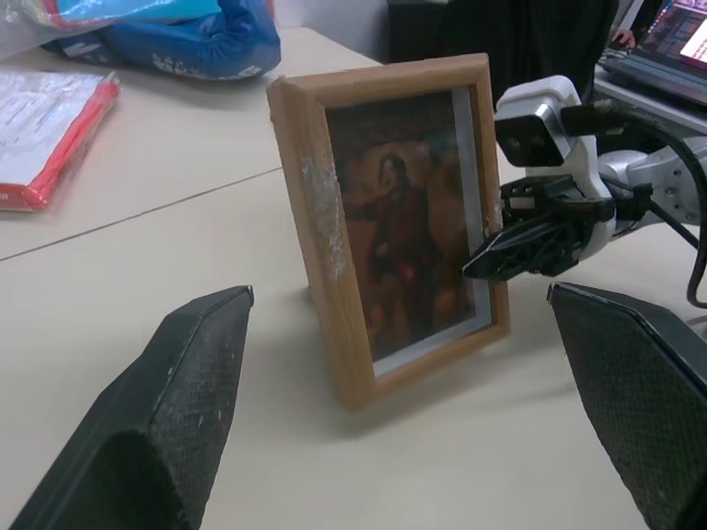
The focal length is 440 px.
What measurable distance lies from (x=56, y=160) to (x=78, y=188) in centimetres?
3.0

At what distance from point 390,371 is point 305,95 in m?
0.144

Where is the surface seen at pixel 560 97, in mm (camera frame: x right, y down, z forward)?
(117, -96, 244)

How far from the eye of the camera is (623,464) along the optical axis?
0.242 feet

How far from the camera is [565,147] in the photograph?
25.1cm

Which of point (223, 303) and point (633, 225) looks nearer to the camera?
point (223, 303)

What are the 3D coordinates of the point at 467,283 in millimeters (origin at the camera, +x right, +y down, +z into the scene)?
(66, 10, 254)

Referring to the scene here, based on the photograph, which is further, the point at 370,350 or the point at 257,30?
the point at 257,30

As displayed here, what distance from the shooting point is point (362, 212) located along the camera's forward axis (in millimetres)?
208

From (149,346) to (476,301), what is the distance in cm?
21.9

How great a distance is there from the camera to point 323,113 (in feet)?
0.599

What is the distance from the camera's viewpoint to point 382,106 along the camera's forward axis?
0.200 meters

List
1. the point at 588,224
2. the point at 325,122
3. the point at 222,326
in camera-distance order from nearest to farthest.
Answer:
1. the point at 222,326
2. the point at 325,122
3. the point at 588,224

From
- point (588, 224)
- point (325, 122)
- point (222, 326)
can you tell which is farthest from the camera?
point (588, 224)

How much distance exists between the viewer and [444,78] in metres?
0.212

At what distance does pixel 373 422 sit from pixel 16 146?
35.9cm

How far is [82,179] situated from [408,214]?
0.930ft

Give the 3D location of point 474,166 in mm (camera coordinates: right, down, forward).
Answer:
(67, -56, 240)

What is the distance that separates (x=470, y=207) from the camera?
245 millimetres

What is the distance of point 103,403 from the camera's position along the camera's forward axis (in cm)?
5.9

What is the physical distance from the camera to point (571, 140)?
25.2 cm

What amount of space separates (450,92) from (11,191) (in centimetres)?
32.0

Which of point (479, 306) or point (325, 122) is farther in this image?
point (479, 306)
